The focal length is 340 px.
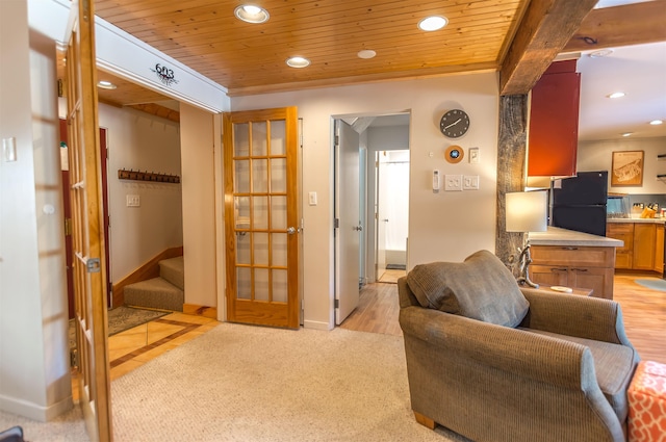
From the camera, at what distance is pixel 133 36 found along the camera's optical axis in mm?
2252

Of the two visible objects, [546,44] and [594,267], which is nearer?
[546,44]

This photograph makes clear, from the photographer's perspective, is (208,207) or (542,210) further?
(208,207)

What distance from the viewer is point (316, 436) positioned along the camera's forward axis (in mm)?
1729

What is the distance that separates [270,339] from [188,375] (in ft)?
2.52

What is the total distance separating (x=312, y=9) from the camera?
1918mm

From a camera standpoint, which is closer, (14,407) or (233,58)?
(14,407)

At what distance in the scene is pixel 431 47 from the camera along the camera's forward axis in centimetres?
241

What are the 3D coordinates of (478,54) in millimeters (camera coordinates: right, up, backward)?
(1074, 1231, -2521)

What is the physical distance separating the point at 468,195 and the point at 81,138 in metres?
2.54

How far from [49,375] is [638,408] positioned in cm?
274

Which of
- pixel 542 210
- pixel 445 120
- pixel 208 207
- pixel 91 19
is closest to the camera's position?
pixel 91 19

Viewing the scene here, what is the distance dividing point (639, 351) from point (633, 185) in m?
4.58

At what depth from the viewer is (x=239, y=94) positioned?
130 inches

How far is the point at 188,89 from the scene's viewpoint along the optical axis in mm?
2814

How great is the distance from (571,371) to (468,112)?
6.83 ft

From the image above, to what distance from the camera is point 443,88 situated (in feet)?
9.16

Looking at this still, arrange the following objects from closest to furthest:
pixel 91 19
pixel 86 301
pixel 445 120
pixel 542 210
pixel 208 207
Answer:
1. pixel 91 19
2. pixel 86 301
3. pixel 542 210
4. pixel 445 120
5. pixel 208 207

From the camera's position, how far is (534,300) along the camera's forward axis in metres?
2.02

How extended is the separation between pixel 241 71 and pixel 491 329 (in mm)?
2621

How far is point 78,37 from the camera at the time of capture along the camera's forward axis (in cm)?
135

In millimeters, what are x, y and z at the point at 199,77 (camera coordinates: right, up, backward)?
(-1147, 1231, -2924)

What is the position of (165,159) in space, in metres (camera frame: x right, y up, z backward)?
(-2.19, 0.80, -4.46)
